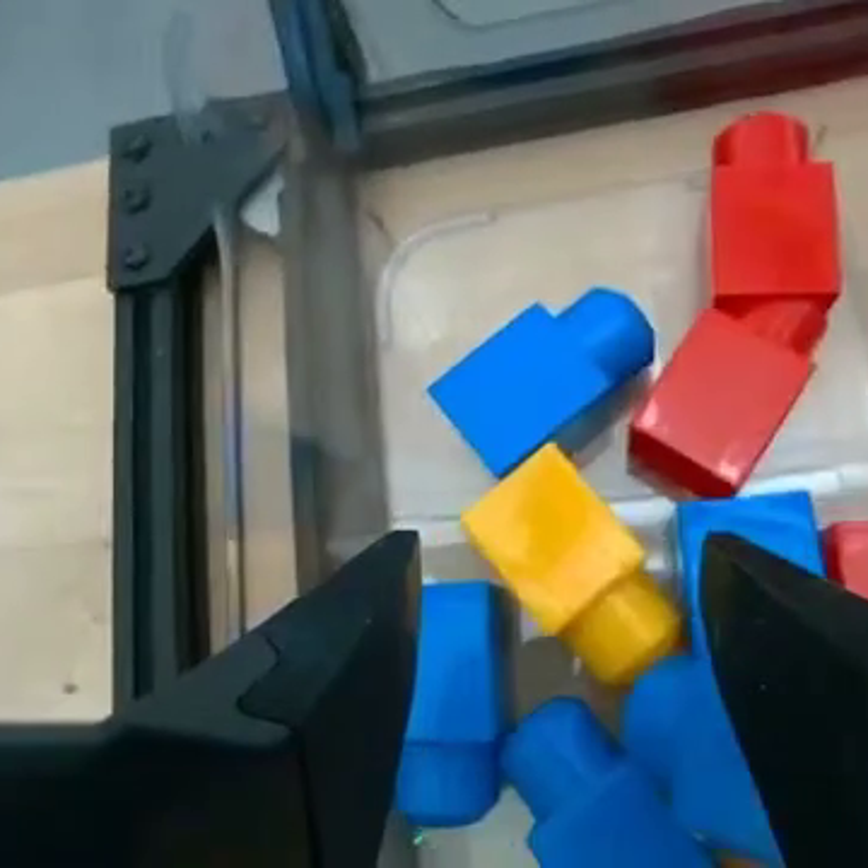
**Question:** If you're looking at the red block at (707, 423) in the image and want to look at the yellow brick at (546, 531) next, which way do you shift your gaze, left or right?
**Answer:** Left.

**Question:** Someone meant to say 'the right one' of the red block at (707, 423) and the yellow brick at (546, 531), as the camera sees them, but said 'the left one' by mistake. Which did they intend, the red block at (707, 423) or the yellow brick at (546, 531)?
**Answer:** The red block.

